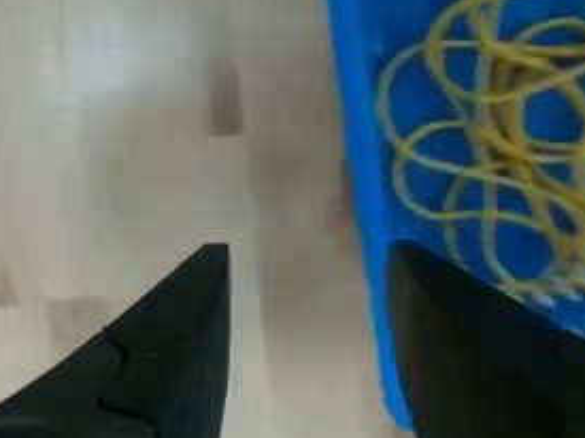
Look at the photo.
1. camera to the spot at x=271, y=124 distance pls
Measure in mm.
approximately 191 mm
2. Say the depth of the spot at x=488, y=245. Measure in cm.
approximately 19.8 cm
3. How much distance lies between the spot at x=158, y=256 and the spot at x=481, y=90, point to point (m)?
approximately 0.100 m
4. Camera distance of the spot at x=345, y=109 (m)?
approximately 0.140 m
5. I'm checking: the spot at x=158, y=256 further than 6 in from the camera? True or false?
true
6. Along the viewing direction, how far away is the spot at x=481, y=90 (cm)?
approximately 18.7 cm
